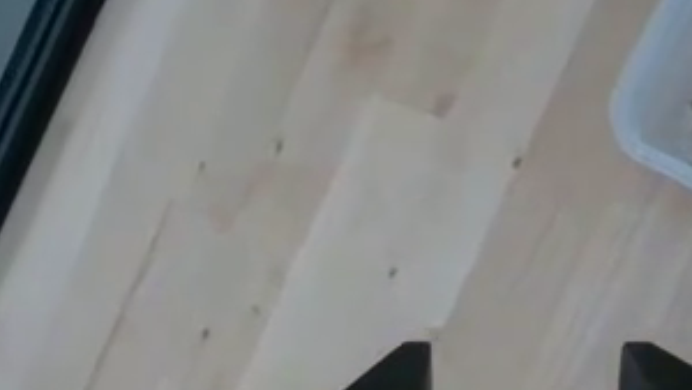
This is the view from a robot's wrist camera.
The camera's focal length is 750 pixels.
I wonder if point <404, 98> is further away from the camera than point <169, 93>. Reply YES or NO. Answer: NO
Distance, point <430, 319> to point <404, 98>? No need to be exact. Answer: That's roughly 5 inches.
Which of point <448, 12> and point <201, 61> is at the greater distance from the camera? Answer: Looks like point <201, 61>.
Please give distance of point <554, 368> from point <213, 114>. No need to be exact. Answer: About 10 inches.
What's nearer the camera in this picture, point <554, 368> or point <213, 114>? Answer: The nearer one is point <554, 368>.
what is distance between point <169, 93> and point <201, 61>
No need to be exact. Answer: Estimated: 1 inch.
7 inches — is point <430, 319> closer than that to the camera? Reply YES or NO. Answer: NO
